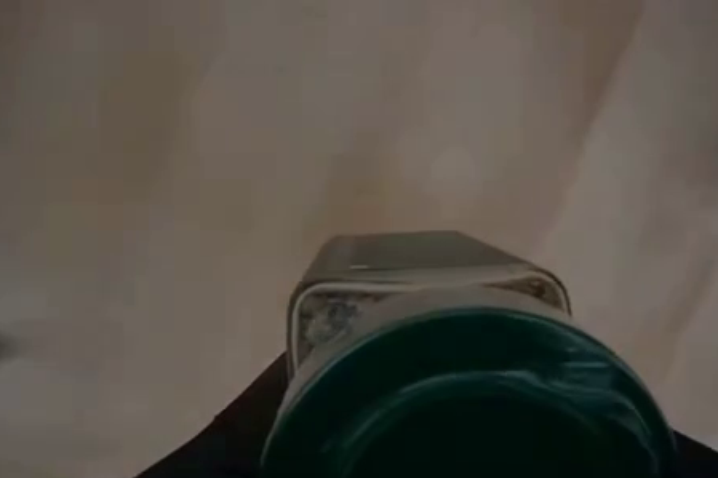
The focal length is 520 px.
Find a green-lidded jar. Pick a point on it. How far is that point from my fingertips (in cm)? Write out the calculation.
Where the fingertips would meet: pixel (431, 383), depth: about 11.0 cm
Green-lidded jar: pixel (469, 454), depth: about 5.9 cm
Ahead = object depth - fingertip depth = 5.9 - 11.0 = -5.1 cm
Right of the fingertips: about 0.0 cm
Down from the fingertips: about 0.0 cm
Distance = sqrt(ahead^2 + right^2 + down^2) = sqrt((-5.1)^2 + 0.0^2 + 0.0^2) = 5.1 cm
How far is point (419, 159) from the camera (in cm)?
22.7
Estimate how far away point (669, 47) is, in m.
0.222
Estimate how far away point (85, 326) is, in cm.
23.4
